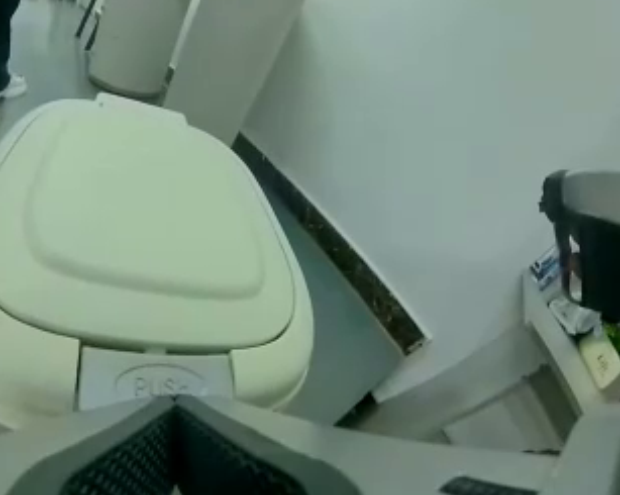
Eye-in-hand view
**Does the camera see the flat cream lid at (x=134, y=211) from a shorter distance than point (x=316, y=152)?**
yes

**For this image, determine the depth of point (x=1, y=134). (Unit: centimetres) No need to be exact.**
I'd estimate 56 cm.

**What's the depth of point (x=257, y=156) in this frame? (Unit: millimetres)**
Roughly 1299 mm.

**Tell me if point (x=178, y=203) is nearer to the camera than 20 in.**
yes

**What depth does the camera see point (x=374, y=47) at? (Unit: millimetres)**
The camera is 962 mm from point (x=374, y=47).

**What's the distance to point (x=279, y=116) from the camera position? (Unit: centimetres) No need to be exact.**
Close to 121 cm.

